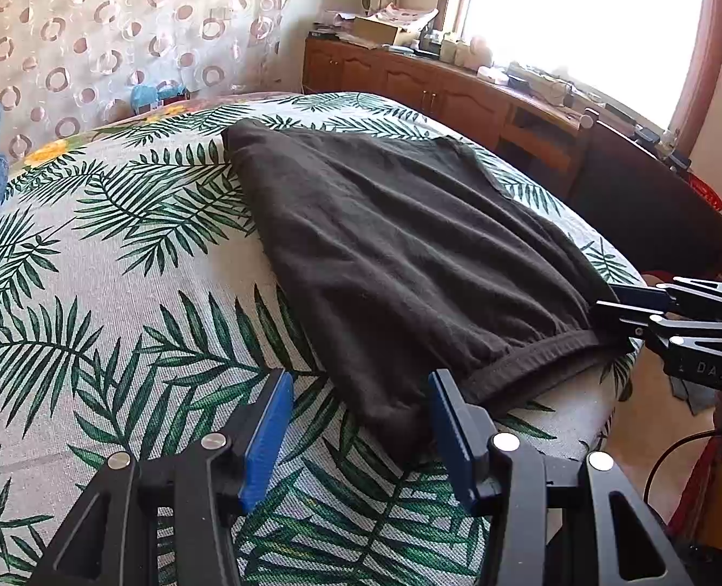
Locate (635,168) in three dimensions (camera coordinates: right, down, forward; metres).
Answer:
(0.543, -0.250, 0.464)

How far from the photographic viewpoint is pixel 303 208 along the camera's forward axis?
17.7cm

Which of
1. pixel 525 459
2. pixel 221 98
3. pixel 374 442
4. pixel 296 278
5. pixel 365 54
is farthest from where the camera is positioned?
pixel 365 54

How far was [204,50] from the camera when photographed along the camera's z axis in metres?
1.346

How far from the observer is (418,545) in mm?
88

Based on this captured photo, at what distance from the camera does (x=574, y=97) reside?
3.472ft

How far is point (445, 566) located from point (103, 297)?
0.622 ft

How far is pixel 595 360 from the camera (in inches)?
6.00

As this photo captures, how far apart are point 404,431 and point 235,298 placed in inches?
3.71

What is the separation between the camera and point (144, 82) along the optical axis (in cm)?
126.3

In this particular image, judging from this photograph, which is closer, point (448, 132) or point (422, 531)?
point (422, 531)

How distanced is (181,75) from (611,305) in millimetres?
2062

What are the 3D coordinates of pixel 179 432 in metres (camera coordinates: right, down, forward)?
(-0.066, 0.050, 0.102)

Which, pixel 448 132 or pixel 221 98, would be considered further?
pixel 221 98

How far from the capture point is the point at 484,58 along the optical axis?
1204 millimetres

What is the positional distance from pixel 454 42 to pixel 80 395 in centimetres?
191.6

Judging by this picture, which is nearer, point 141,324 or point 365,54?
point 141,324

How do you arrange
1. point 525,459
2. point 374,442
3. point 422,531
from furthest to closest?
point 374,442
point 422,531
point 525,459

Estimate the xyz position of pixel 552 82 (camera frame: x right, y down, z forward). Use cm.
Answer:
(85.3, -94.0, 109.6)

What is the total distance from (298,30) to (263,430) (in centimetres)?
227.0

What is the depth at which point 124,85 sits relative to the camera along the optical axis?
1192 millimetres

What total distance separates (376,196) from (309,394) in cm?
13.2

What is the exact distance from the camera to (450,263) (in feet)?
0.561
